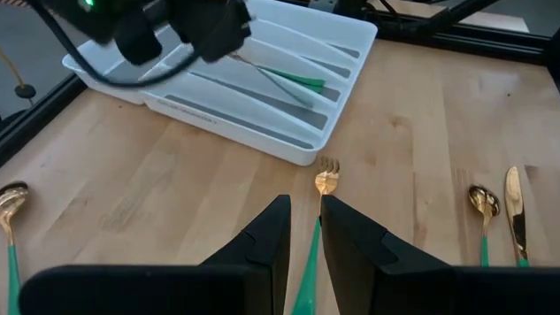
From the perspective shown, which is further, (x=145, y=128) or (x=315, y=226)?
(x=145, y=128)

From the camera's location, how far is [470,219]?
317 millimetres

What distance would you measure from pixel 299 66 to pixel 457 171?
0.260 metres

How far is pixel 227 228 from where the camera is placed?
1.003ft

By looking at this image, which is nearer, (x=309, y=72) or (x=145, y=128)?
(x=145, y=128)

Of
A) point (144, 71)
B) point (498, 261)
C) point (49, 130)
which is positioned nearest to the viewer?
point (498, 261)

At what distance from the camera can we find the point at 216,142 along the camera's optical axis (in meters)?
0.378

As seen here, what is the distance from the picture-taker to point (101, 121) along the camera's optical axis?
1.302ft

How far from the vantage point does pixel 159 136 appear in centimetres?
38.3

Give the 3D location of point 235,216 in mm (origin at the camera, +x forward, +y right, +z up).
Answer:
(315, -49, -65)

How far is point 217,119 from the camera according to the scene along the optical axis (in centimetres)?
35.4

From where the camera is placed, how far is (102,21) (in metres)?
0.206

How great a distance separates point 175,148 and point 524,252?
413mm

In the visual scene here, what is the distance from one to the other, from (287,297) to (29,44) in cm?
256.3

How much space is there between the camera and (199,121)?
37.5cm

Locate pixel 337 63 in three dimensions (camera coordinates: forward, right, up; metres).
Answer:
(0.455, 0.091, 0.149)

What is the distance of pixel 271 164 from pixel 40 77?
2068 mm

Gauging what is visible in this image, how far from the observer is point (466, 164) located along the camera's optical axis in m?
0.366

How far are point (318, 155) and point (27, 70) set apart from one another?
222.1cm

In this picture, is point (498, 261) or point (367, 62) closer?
point (498, 261)

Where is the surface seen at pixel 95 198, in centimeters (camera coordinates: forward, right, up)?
(32.4, -21.0, -4.7)

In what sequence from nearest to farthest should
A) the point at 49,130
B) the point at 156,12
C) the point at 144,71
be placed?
the point at 156,12 < the point at 49,130 < the point at 144,71

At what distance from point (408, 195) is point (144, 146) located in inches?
13.14
